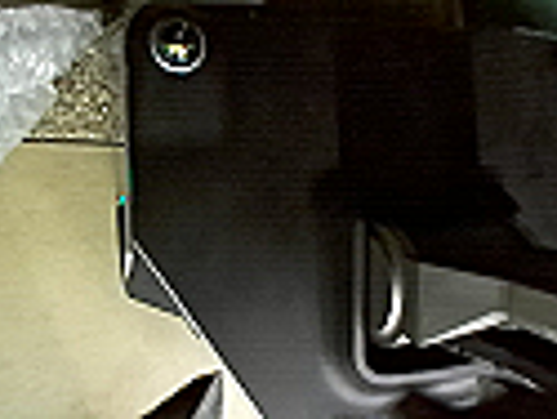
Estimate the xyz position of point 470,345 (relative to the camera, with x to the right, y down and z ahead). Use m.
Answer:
(0.159, 0.113, 0.334)

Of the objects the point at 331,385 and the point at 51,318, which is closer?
the point at 331,385

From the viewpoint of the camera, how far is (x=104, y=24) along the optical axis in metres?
0.62

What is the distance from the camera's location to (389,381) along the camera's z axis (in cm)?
42.2

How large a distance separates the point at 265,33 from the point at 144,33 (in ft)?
0.41

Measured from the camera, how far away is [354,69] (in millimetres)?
475

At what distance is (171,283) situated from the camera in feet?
1.32

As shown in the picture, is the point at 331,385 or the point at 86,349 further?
the point at 86,349

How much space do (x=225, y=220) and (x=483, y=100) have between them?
0.38 meters

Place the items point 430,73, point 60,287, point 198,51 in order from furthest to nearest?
point 60,287 > point 430,73 > point 198,51

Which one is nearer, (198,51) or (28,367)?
(198,51)

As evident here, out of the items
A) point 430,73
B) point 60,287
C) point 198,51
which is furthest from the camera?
point 60,287

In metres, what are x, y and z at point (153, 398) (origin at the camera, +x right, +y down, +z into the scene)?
(-0.220, 0.335, 0.715)

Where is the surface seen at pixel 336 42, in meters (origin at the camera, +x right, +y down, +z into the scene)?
(0.067, -0.194, 0.469)

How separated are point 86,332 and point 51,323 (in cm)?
5.6

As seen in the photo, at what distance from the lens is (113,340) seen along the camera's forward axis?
2.247ft

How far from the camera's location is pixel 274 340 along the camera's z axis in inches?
16.46

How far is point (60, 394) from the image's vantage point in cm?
67.6

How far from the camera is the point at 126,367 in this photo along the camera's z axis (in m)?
0.70

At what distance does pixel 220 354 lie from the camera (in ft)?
1.32

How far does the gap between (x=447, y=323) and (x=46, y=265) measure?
23.61 inches

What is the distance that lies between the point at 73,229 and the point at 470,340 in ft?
1.93
